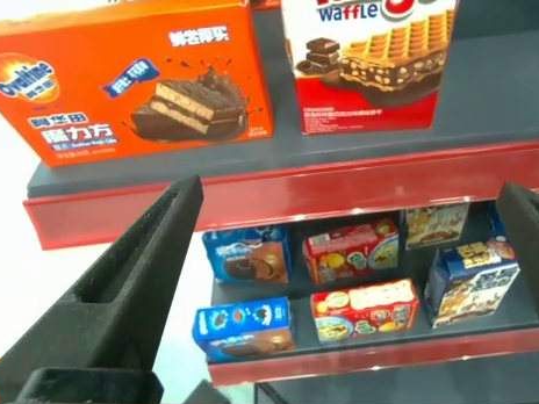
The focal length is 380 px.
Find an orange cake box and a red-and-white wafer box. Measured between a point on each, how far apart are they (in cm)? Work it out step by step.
Orange cake box: at (121, 87), depth: about 23.7 cm
Red-and-white wafer box: at (366, 58), depth: about 23.1 cm
Gap in the image plane: about 15.3 cm
Depth gap = 23.7 - 23.1 = 0.6 cm
Straight-line distance = sqrt(gap in the image plane^2 + depth gap^2) = sqrt(15.3^2 + 0.6^2) = 15.3 cm
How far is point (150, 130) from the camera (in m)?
0.262
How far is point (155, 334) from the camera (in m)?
0.093
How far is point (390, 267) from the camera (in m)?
0.625
